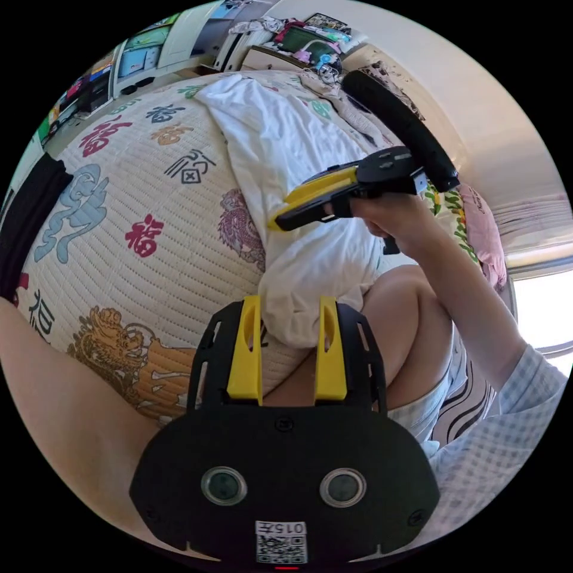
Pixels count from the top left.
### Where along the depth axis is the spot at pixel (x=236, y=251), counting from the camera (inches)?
about 8.3 in

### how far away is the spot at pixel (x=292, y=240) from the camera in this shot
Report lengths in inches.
about 10.0 in

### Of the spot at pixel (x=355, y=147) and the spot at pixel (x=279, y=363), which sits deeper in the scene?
the spot at pixel (x=355, y=147)

